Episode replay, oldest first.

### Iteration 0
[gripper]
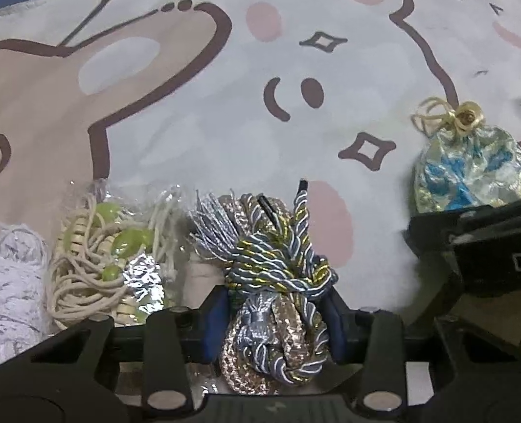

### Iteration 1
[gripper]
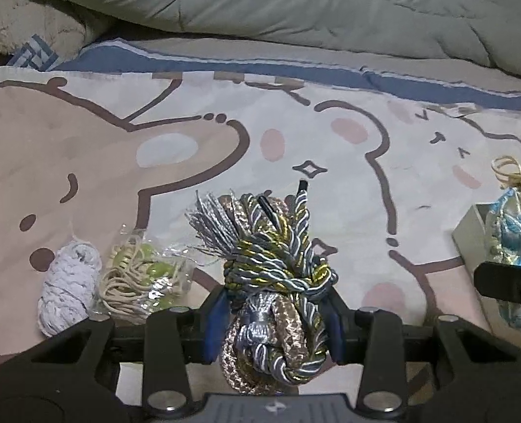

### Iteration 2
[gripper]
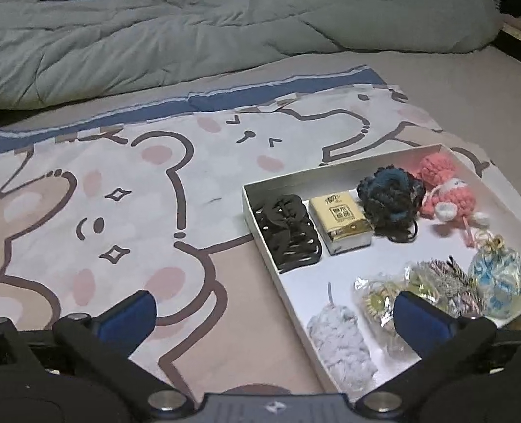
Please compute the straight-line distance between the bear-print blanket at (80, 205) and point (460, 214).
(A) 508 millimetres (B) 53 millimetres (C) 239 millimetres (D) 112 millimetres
A
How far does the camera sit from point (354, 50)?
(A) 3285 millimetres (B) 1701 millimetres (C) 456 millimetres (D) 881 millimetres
D
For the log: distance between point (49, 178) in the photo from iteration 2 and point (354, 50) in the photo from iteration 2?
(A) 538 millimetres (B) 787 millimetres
B
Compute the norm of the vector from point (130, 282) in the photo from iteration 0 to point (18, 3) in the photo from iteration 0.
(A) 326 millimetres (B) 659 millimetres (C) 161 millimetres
A
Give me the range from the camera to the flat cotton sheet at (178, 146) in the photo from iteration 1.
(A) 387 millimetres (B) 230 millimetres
A
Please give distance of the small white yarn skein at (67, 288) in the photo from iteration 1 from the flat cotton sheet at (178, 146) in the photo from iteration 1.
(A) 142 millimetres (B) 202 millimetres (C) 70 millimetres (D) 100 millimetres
B
